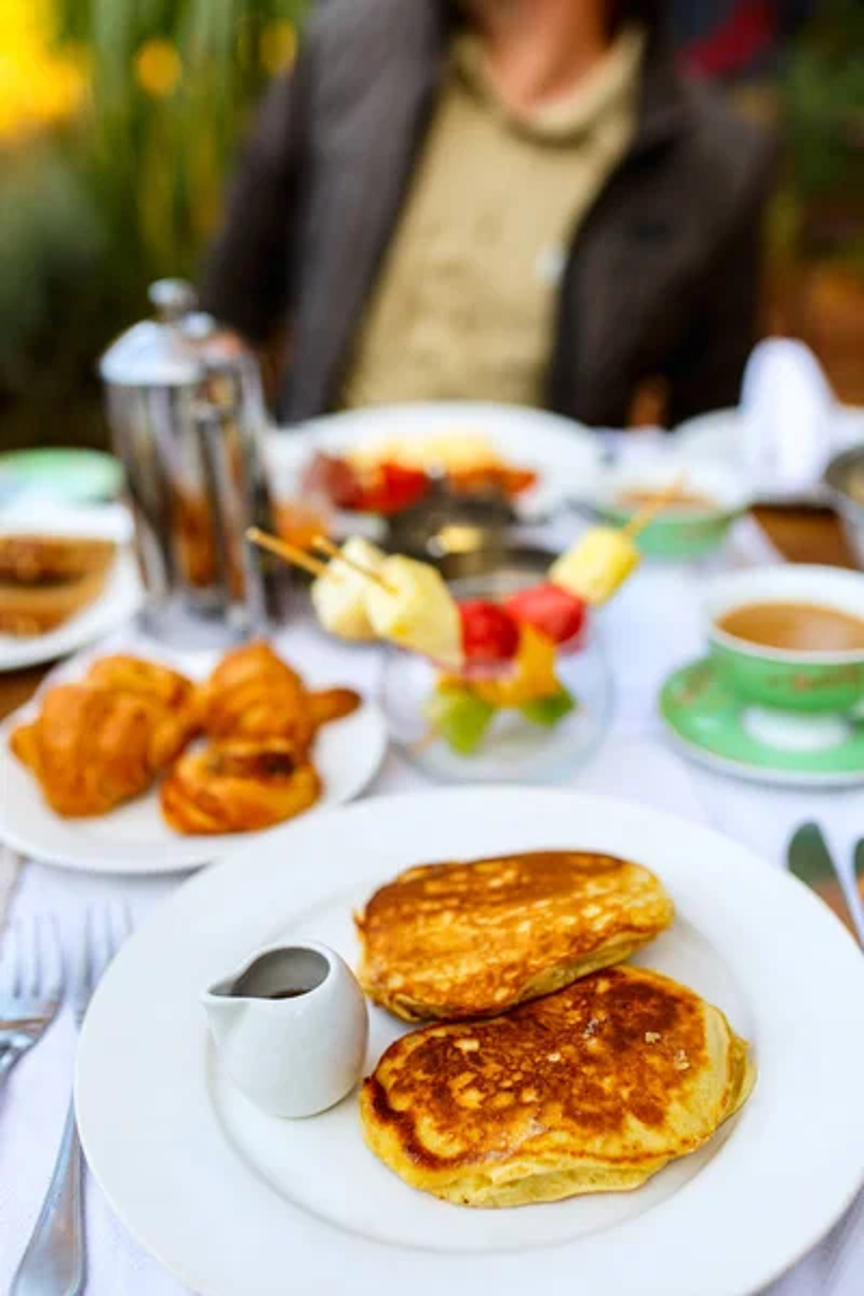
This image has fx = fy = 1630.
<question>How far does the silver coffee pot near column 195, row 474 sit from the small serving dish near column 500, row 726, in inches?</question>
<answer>8.4</answer>
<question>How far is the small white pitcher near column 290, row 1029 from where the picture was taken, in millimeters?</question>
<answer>542</answer>
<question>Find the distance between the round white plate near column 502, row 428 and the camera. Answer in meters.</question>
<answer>1.133</answer>
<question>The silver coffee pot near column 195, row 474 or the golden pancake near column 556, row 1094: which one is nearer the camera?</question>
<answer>golden pancake</answer>
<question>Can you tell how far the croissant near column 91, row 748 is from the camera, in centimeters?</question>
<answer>69.5</answer>
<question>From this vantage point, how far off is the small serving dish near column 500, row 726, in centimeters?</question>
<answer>76.2</answer>
